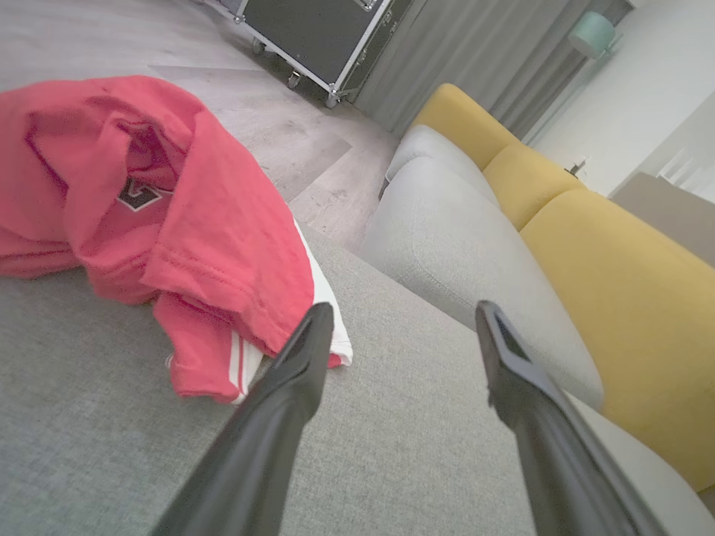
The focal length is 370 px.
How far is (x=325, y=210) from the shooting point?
138.0cm

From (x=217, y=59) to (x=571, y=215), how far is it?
1868mm

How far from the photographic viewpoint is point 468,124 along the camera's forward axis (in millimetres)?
2506

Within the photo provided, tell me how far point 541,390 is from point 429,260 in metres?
0.594

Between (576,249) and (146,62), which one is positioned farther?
(146,62)

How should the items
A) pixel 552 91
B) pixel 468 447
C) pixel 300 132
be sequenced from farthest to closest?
1. pixel 552 91
2. pixel 300 132
3. pixel 468 447

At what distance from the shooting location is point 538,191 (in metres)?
1.616

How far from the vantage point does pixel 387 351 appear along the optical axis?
30.6 cm

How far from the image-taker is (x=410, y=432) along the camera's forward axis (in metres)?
0.248

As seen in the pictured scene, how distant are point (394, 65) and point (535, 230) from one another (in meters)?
2.343

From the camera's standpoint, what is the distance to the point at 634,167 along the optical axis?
62.32 inches

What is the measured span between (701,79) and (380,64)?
92.19 inches

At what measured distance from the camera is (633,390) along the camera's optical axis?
0.696 meters

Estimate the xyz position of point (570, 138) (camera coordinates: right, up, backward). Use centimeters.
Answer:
(146.3, 89.7, -237.1)

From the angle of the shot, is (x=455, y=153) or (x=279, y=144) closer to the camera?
(x=279, y=144)

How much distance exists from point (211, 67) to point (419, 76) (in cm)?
194.9

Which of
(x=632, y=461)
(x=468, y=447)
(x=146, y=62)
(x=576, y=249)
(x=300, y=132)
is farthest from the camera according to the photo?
(x=300, y=132)

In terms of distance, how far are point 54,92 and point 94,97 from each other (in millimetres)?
18

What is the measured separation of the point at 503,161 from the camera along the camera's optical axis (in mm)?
2299

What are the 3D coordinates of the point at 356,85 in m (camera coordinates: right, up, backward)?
(0.000, 1.399, -2.867)

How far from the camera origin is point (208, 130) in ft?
0.631

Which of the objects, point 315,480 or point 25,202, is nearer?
point 25,202

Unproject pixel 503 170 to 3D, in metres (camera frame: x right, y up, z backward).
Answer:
(0.911, 0.615, -2.210)
